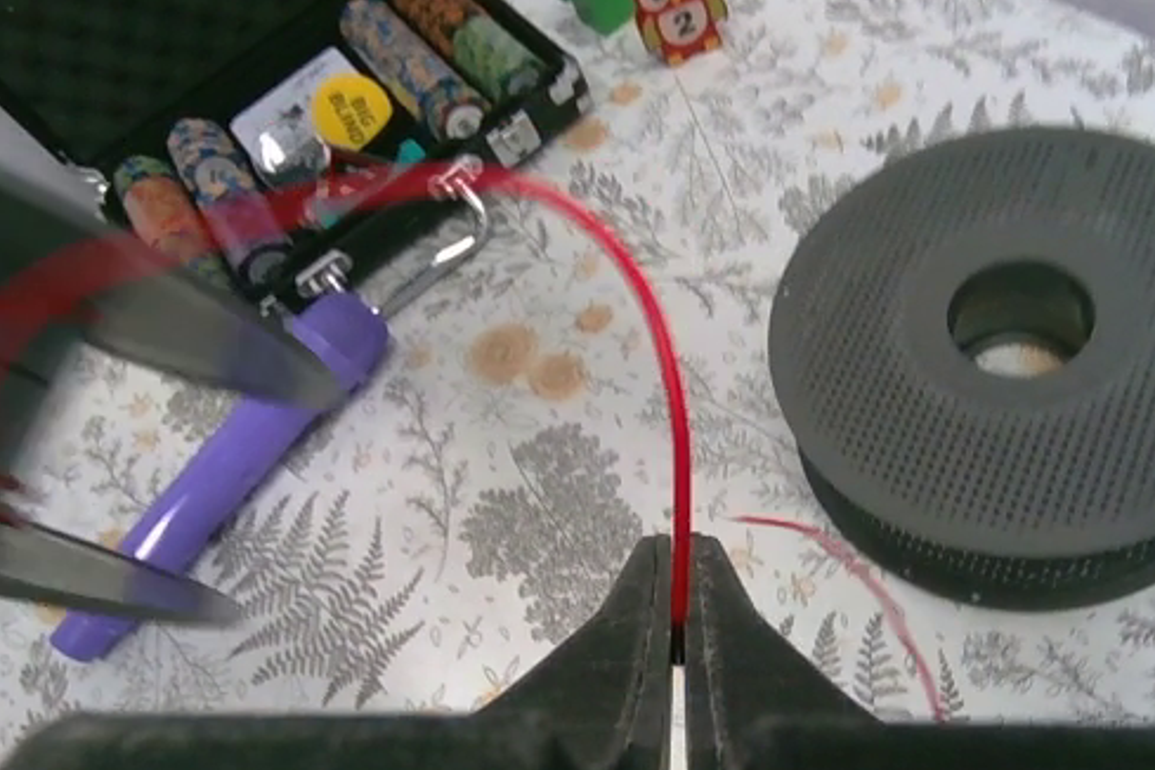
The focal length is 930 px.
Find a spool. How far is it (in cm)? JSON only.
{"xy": [1054, 475], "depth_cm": 32.6}
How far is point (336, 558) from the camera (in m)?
0.474
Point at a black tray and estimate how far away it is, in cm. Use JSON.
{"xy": [119, 1], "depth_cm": 59.9}
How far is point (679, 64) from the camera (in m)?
0.583
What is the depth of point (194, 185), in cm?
60.2
